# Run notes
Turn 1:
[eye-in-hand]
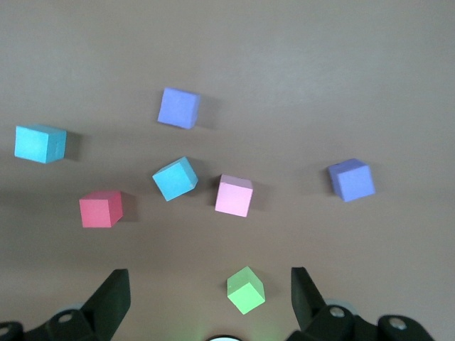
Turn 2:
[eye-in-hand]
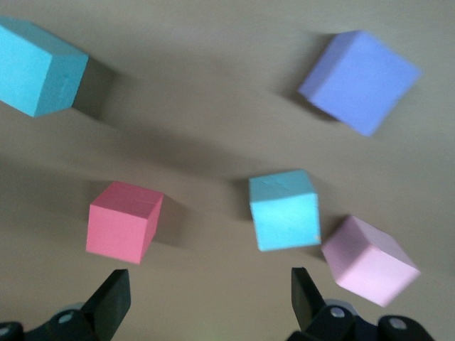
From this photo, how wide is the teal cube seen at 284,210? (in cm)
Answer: About 6.3 cm, judging by the image.
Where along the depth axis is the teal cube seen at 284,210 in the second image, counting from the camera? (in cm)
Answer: The camera is 26.1 cm from the teal cube seen at 284,210 in the second image.
